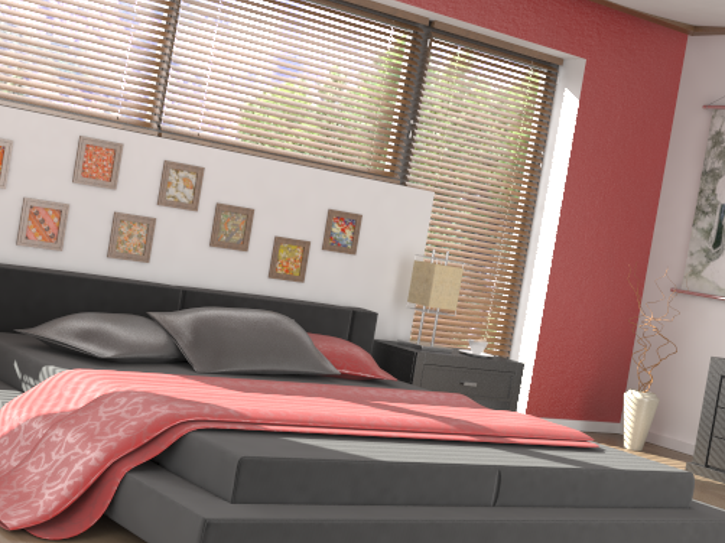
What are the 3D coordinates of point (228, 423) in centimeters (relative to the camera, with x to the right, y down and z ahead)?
(-38, 44, 367)

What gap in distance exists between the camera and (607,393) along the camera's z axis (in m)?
7.63

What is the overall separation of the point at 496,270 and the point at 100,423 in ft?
12.8

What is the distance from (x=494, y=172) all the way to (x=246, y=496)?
4.17 metres

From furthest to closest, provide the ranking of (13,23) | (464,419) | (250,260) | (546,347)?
(546,347) > (250,260) > (13,23) > (464,419)

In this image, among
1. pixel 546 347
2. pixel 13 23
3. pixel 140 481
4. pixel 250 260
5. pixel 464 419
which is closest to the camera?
pixel 140 481

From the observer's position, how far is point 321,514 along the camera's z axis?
335cm

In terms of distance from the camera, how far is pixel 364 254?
6.33 meters

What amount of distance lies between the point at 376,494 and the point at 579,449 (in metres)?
1.16

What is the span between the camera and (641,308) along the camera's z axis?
7696 mm

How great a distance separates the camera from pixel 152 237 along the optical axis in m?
5.63

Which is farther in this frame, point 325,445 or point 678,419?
point 678,419

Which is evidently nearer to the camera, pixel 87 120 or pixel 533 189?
pixel 87 120

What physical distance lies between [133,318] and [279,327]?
600 mm

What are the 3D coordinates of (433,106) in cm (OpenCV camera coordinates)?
(38, -89, 690)

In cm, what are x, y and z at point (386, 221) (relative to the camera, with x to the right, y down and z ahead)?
(12, -25, 638)

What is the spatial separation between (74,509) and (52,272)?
1.88 meters

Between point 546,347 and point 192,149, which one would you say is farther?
point 546,347

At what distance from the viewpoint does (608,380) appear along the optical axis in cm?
762

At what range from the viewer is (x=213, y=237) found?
5.81m

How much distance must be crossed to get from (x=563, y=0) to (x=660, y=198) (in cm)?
141

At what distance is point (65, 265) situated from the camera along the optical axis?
5415mm

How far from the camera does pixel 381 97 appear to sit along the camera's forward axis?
6611mm
